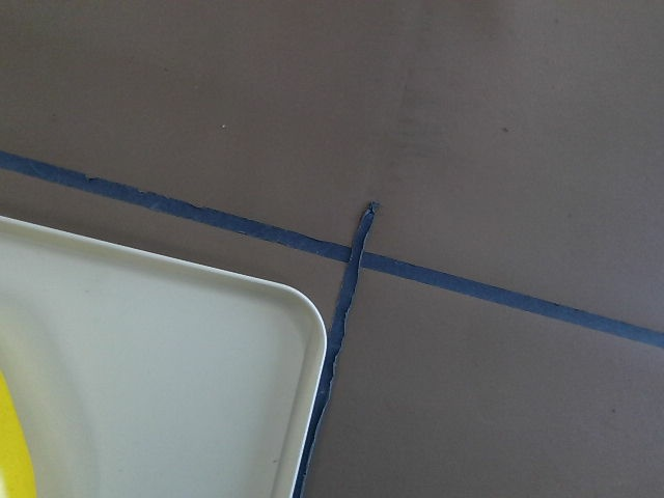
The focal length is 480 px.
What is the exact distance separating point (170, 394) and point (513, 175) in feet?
0.839

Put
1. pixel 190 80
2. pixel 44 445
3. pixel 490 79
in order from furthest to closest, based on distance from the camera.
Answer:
1. pixel 490 79
2. pixel 190 80
3. pixel 44 445

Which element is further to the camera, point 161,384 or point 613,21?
point 613,21

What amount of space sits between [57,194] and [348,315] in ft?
0.611

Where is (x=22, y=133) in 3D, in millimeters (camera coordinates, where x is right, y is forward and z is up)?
(-183, 283, 70)

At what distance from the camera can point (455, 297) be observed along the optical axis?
309 mm

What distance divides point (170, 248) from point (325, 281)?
0.095m

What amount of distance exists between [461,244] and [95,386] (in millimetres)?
235

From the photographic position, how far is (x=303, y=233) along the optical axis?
0.983 feet

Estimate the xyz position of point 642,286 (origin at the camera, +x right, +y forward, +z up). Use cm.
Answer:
(21.1, 32.8, -2.4)

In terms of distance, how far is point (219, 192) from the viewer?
0.295 meters

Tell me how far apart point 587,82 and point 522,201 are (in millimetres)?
102

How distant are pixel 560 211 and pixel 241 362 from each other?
0.231 metres

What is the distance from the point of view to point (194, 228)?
0.291 metres

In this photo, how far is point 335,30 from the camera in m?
0.317

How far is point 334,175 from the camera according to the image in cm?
30.6

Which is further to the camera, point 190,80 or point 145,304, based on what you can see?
point 190,80

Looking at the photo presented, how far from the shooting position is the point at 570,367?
31.5cm

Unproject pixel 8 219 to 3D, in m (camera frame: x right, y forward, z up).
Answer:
(-0.181, 0.269, 0.018)

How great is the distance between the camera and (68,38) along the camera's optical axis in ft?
0.961

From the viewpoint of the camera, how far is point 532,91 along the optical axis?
33.2 centimetres

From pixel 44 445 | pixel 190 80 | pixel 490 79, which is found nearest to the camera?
pixel 44 445
